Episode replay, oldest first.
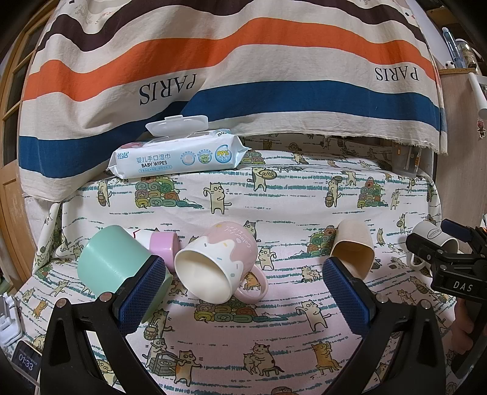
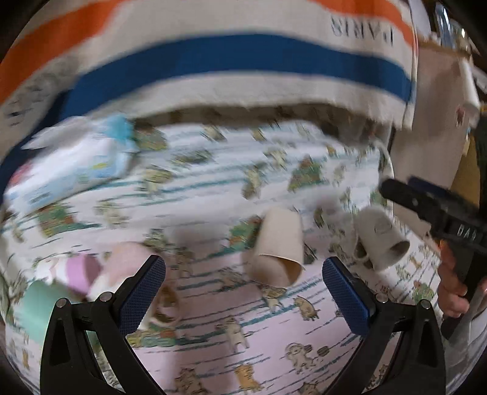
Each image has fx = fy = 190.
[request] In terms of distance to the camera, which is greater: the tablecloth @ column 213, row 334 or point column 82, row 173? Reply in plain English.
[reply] Of the tablecloth @ column 213, row 334 and point column 82, row 173, the more remote from the camera is the tablecloth @ column 213, row 334.
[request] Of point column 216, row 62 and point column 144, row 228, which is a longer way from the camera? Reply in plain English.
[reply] Of the pair point column 216, row 62 and point column 144, row 228, the one farther out is point column 144, row 228.
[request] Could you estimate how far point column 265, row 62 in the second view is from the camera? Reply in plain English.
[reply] Point column 265, row 62 in the second view sits 19.7cm from the camera.
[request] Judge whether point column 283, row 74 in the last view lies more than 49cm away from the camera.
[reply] no
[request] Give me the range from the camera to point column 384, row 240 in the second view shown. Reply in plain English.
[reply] The estimated depth of point column 384, row 240 in the second view shown from the camera is 23.8cm.
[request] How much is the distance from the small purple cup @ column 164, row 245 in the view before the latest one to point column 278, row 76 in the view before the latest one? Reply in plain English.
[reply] Between the small purple cup @ column 164, row 245 in the view before the latest one and point column 278, row 76 in the view before the latest one, the distance is 34.7cm.
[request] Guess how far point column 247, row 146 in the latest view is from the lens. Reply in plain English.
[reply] From the lens, point column 247, row 146 in the latest view is about 26.9cm away.
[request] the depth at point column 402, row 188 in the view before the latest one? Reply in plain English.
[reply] From where the picture was taken, point column 402, row 188 in the view before the latest one is about 32.3cm away.
